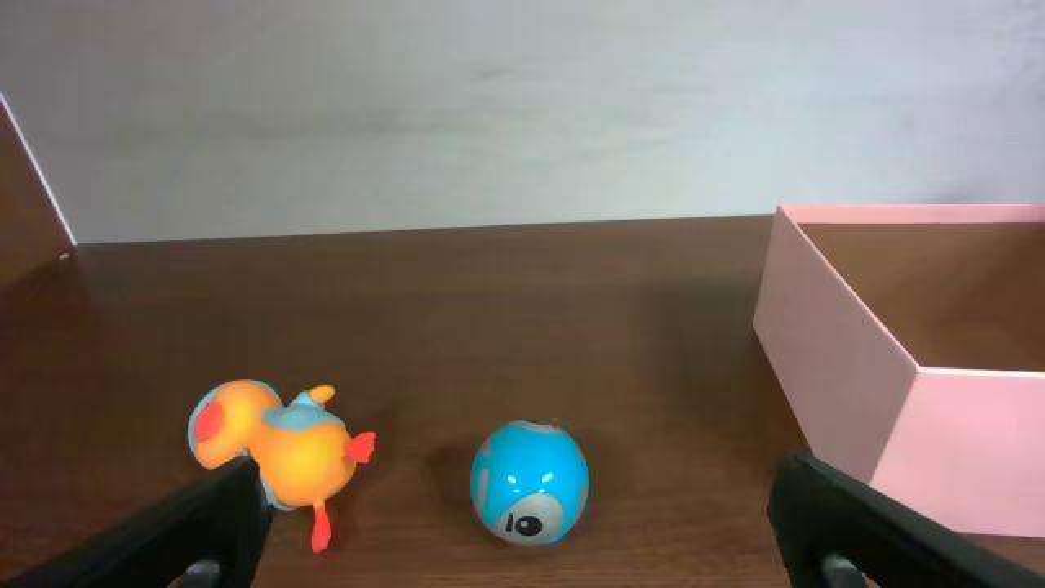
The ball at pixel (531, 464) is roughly 2 in across.
